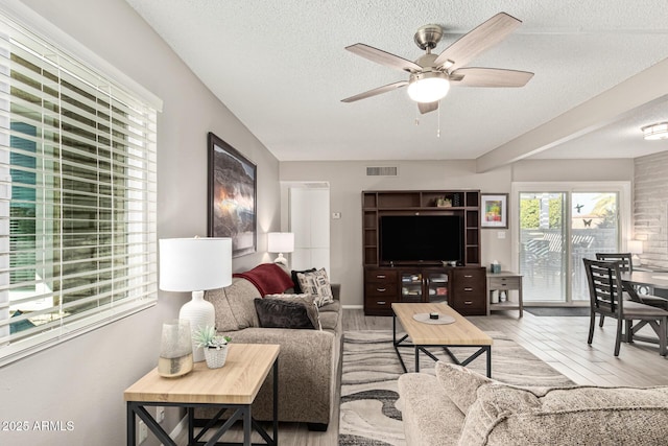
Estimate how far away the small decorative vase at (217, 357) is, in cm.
179.8
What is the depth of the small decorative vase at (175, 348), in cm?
167.7
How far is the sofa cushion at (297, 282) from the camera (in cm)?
418.9
